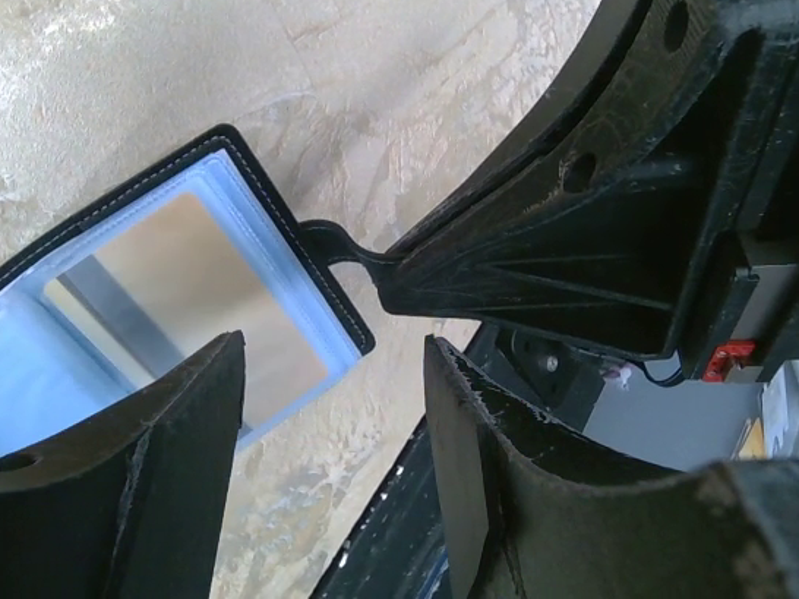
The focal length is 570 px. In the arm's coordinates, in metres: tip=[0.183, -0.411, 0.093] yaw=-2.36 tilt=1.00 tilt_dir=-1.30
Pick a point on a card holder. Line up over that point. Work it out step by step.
Card holder: pixel (193, 254)
Going straight down, the gripper lands at: (241, 322)
Offset right in the image ≈ -0.016 m
Offset up in the image ≈ 0.023 m
Image right, in the arm's axes = (cos(yaw), sin(yaw)) = (cos(-2.36), sin(-2.36)) = (-0.710, -0.704)
Image up, in the arm's axes = (-sin(yaw), cos(yaw)) = (0.704, -0.710)
Move = offset right × image right + offset up × image up = -0.016 × (-0.710, -0.704) + 0.023 × (0.704, -0.710) = (0.028, -0.005) m
Target = tip + move = (0.183, -0.411) + (0.028, -0.005) = (0.211, -0.416) m
Distance to move = √(0.028² + (-0.005)²) = 0.028 m
Lined up already (within 0.02 m)? 0.028 ≥ 0.02, so no
